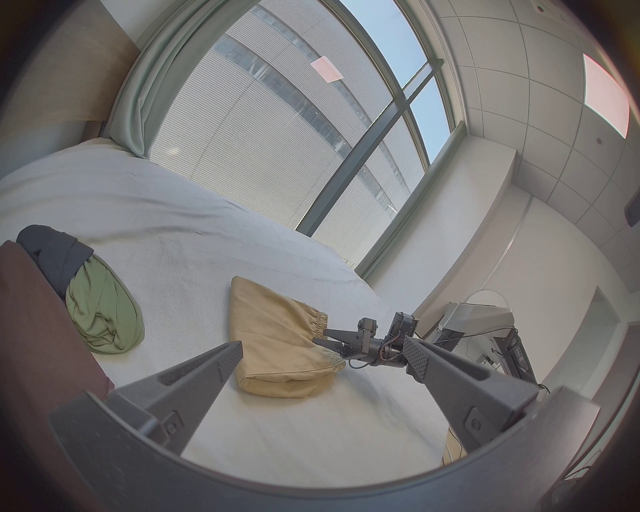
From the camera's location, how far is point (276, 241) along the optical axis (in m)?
0.868

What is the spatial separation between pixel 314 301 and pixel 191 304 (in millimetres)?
389

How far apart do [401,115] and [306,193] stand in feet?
4.310

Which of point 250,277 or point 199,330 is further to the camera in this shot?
point 250,277

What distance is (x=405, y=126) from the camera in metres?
1.452

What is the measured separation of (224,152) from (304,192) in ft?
2.333

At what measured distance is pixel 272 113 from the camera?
92.3 cm

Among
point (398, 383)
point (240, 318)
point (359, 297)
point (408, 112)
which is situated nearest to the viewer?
point (240, 318)

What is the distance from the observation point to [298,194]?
1409 mm

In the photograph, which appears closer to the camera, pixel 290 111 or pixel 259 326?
pixel 259 326

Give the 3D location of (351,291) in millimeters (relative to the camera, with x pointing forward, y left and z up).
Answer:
(935, -176, -192)

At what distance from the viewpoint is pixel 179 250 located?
1.115 ft

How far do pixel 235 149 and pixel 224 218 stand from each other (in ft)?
2.042

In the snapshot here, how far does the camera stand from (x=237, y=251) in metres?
0.530

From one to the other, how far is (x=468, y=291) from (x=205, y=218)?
293.5 centimetres

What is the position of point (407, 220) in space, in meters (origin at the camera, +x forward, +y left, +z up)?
(1.981, -1.085, 0.453)

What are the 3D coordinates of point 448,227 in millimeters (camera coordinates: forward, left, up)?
(1727, -1518, 343)

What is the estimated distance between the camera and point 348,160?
1.389m

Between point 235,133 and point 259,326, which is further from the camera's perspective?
point 235,133

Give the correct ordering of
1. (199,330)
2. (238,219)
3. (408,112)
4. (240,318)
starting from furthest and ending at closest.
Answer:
(408,112) > (238,219) > (240,318) > (199,330)

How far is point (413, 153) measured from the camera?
170.7 centimetres

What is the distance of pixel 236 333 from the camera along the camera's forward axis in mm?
252

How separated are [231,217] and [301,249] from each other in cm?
43.8
